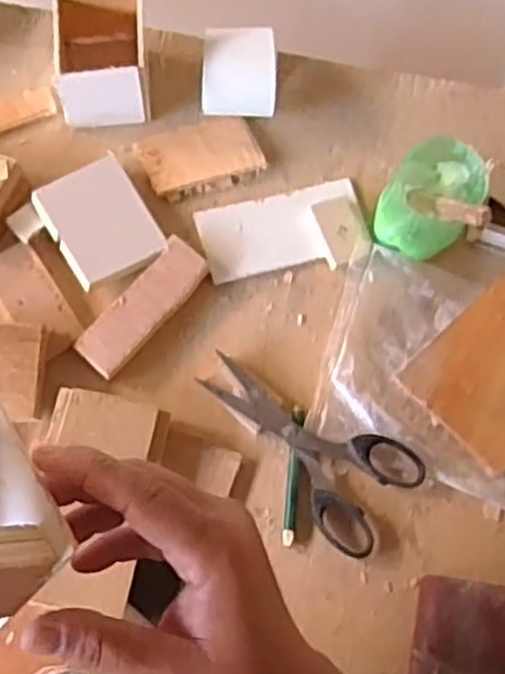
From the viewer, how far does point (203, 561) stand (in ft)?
0.940

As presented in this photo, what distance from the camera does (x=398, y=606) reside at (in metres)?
0.482

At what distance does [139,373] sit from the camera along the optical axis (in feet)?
1.682

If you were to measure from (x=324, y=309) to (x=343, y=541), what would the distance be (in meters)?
0.158

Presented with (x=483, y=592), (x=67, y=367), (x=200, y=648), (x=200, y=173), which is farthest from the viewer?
(x=200, y=173)

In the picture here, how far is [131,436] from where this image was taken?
46.9 centimetres

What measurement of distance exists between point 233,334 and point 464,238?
18.6 cm

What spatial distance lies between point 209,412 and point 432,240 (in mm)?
192

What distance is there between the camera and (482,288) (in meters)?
0.551

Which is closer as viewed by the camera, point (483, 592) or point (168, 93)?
point (483, 592)

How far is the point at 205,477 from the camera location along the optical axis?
487mm

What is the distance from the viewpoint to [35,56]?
1.913 feet

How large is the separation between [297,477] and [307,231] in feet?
0.576

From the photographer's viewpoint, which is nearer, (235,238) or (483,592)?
(483,592)

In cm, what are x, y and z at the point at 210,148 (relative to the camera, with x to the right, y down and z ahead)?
(-3.3, -14.0, 57.0)

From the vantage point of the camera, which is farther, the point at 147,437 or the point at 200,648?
the point at 147,437

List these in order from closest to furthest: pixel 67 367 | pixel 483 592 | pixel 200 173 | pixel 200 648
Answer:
pixel 200 648 → pixel 483 592 → pixel 67 367 → pixel 200 173

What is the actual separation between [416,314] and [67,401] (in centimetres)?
24.9

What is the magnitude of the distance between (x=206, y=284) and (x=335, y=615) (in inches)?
9.20

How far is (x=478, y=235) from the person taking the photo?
0.573 meters

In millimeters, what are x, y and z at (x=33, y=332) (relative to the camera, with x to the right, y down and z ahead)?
(-144, -3, 486)

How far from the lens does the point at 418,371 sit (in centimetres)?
52.9

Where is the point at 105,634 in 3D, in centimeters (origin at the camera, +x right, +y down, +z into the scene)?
(-5.5, 11.0, 27.5)
